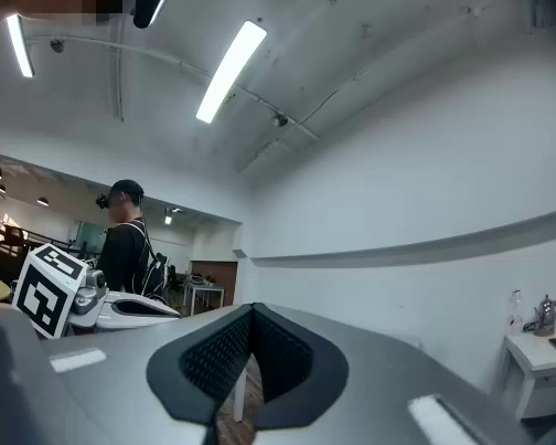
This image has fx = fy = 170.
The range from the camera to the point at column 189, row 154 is 2.82 m.
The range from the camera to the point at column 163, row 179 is 2.46 m.
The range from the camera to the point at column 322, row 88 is 1.66 m.
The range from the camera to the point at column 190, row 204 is 2.69 m.
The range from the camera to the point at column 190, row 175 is 2.77 m.
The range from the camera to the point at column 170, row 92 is 1.68 m.
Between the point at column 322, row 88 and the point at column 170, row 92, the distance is 2.04 m.
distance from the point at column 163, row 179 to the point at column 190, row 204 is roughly 0.66 m
